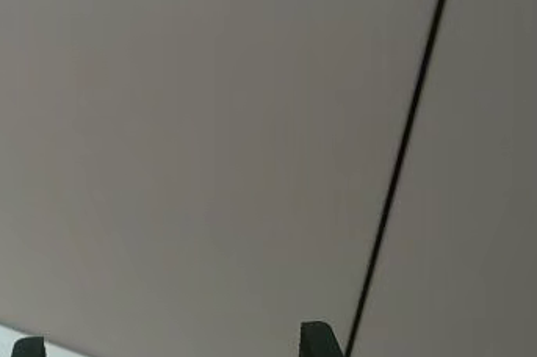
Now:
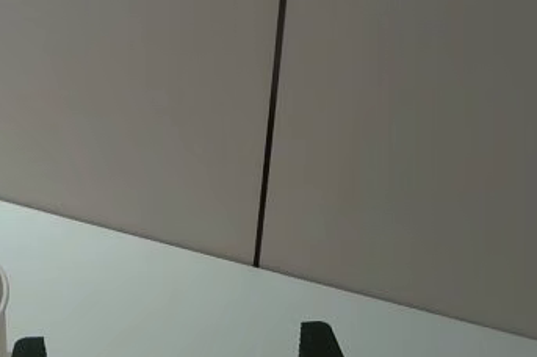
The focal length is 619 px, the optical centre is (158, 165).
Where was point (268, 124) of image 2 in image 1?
[368, 289]
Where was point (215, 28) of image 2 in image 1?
[324, 182]
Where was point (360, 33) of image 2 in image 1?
[495, 205]
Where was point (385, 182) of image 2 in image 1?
out of view
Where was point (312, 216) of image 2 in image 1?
out of view
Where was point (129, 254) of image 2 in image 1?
out of view
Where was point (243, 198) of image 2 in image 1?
out of view
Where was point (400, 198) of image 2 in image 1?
out of view
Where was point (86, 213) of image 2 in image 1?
out of view
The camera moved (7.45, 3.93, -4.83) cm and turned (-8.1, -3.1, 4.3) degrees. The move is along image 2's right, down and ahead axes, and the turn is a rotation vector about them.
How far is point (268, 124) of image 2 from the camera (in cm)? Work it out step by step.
Same point in image 1: (368, 289)
Lens distortion: small
Without the rotation = (368, 289) rotated by (8.1, 3.1, -4.3) degrees = (408, 184)
Parallax in x = 408 - 268 = 140 px
Pixels from centre = 408 - 158 = 250 px
Depth = (focal length · move right - pixels from centre · move ahead) / parallax = (619 · 7.45 - 250 · (-4.83)) / 140 = (4611.55 - (-1207.5)) / 140 = 5819.05 / 140 = 41.6 cm
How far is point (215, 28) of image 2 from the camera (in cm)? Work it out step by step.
Same point in image 1: (324, 182)
Lens distortion: small
Without the rotation = (324, 182) rotated by (8.1, 3.1, -4.3) degrees = (359, 80)
Parallax in x = 359 - 215 = 144 px
Pixels from centre = 359 - 158 = 201 px
Depth = (focal length · move right - pixels from centre · move ahead) / parallax = (619 · 7.45 - 201 · (-4.83)) / 144 = (4611.55 - (-970.83)) / 144 = 5582.38 / 144 = 38.8 cm
